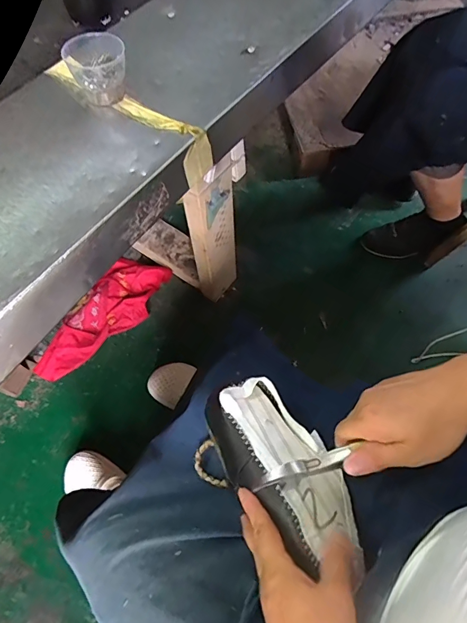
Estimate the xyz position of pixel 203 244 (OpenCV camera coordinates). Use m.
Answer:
(-0.064, -0.142, 0.867)

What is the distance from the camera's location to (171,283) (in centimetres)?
118.1

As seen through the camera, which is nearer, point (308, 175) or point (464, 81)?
point (464, 81)

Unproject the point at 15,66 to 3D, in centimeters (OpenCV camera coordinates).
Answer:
(-30.2, -34.0, 56.8)

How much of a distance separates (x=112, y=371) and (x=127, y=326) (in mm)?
126

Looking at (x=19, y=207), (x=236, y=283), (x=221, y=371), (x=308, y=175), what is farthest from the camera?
(x=308, y=175)

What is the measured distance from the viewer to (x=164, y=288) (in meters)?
1.180

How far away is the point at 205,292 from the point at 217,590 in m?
0.779

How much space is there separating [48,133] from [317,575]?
0.508m

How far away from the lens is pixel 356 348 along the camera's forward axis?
3.461 ft

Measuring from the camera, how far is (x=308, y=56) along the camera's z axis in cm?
55.3

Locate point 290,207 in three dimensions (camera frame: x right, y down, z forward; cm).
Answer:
(17.8, -32.4, 128.2)

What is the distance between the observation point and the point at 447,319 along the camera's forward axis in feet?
3.674

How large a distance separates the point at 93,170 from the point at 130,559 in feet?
1.309

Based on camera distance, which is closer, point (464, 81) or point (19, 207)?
point (19, 207)

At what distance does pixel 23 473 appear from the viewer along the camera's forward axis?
0.957 metres

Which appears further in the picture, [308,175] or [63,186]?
[308,175]

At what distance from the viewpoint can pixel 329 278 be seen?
3.796 feet

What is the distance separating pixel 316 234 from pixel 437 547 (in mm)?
997

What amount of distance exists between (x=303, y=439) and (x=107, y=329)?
78.8 cm

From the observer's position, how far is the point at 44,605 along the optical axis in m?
0.834

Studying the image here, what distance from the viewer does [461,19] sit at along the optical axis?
0.743 m

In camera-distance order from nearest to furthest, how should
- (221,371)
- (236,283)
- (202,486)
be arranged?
(202,486) < (221,371) < (236,283)
